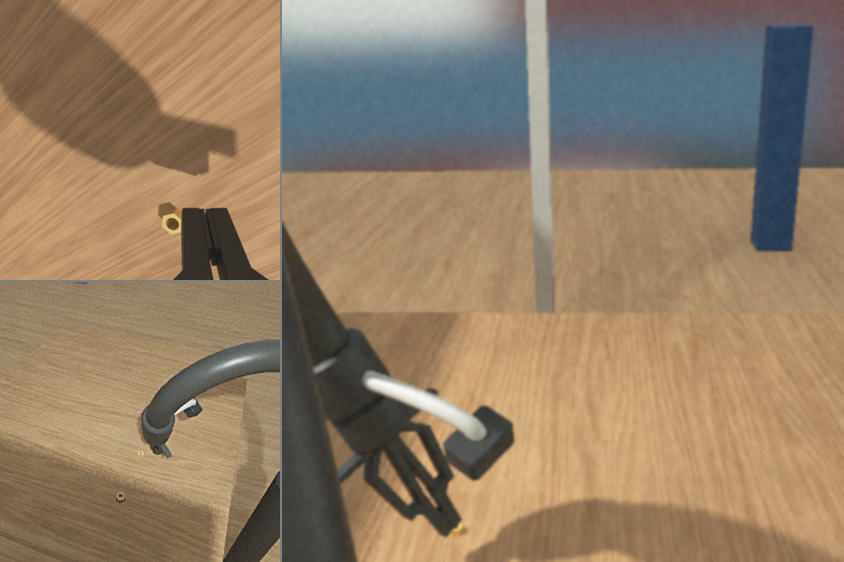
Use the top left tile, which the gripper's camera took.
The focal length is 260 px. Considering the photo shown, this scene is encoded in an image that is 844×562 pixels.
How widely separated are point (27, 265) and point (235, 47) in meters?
0.233

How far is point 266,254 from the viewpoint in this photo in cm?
14.7

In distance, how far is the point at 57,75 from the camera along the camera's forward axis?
0.174 metres

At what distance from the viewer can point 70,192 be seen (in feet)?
0.634

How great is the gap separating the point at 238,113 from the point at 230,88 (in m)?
0.014

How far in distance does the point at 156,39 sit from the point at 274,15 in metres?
0.060

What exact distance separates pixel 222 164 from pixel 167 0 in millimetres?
92

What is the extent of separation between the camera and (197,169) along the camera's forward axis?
15.1cm

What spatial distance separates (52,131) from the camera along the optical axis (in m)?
0.186

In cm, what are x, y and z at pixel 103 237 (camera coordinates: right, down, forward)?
(-2.6, 7.0, 19.1)

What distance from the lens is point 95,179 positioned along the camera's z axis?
0.182m

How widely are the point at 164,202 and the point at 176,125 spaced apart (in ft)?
0.164

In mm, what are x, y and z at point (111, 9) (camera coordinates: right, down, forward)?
(-15, -73, 150)

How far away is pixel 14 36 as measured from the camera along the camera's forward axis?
0.180 metres

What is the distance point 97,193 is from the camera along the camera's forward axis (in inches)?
7.24

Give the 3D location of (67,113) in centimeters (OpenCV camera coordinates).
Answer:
(-4.7, -1.7, 17.8)

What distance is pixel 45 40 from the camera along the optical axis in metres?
0.171
